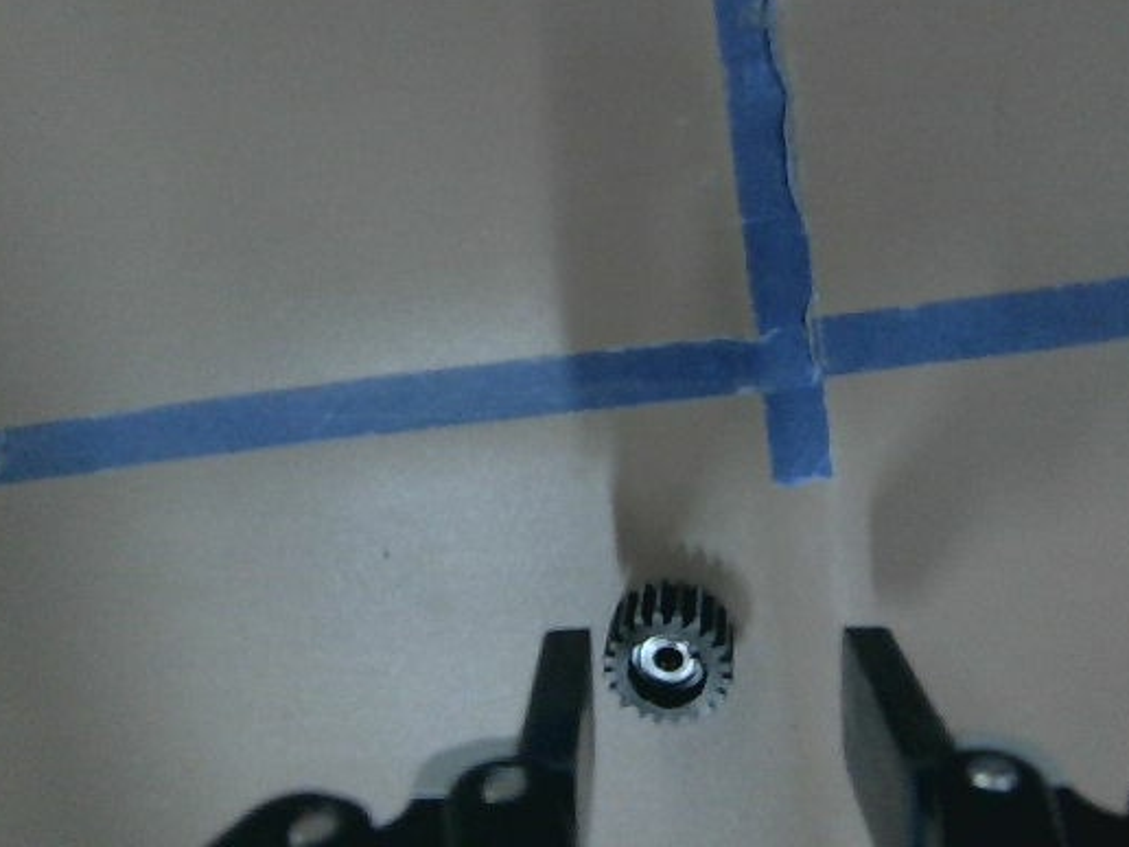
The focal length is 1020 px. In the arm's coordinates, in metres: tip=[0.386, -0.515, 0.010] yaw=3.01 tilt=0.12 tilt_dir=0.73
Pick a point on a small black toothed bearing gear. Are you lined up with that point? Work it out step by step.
Small black toothed bearing gear: pixel (668, 655)
Where the gripper would land: (716, 661)
Offset right in the picture ≈ -0.008 m
Offset up in the picture ≈ 0.000 m
Picture right, in the arm's axes = (cos(yaw), sin(yaw)) = (cos(3.01), sin(3.01)) = (-0.991, 0.131)
Picture up, in the arm's axes = (-sin(yaw), cos(yaw)) = (-0.131, -0.991)
Move = offset right * picture right + offset up * picture up = -0.008 * (-0.991, 0.131) + 0.000 * (-0.131, -0.991) = (0.008, -0.001) m
New position = tip + move = (0.386, -0.515) + (0.008, -0.001) = (0.394, -0.516) m
Distance to move = sqrt(0.008^2 + (-0.001)^2) = 0.008 m
Lined up (within 0.02 m)? 0.008 < 0.02, so yes
